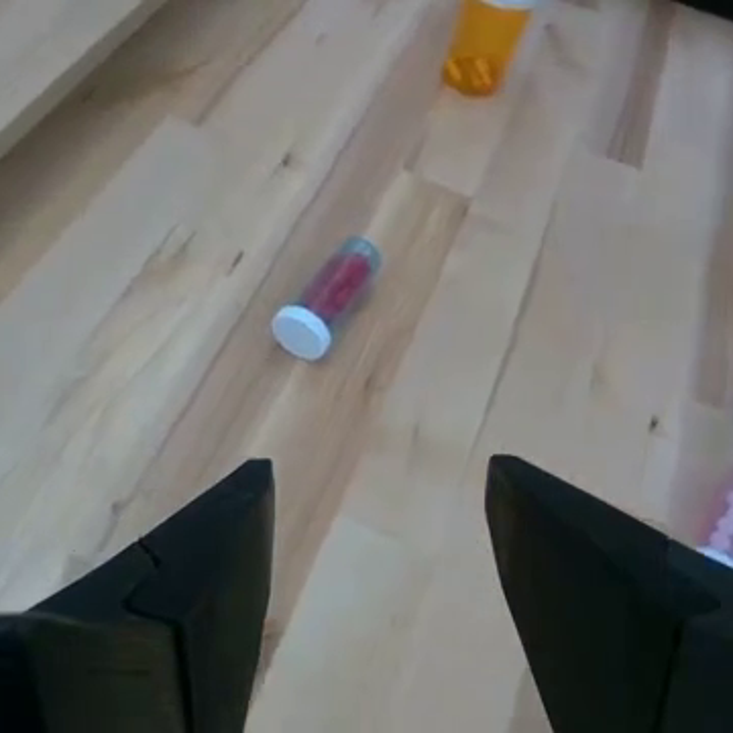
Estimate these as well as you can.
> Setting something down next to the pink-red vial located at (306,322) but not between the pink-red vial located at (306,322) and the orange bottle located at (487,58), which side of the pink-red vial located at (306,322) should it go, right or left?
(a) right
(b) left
b
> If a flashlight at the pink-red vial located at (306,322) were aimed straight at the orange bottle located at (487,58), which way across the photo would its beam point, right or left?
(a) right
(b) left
a
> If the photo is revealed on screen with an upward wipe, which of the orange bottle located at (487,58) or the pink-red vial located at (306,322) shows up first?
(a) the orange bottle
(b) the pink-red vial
b
